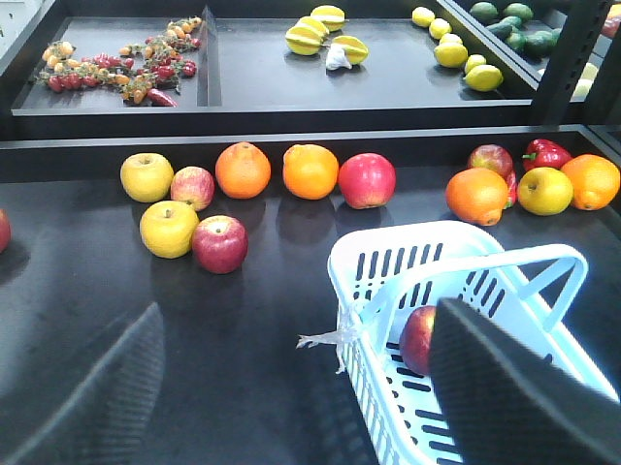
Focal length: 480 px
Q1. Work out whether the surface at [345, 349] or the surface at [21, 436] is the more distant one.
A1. surface at [345, 349]

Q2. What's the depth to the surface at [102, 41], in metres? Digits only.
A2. 1.267

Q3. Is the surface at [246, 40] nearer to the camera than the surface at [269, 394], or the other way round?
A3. surface at [269, 394]

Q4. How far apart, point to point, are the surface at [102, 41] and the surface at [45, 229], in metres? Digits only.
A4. 0.734

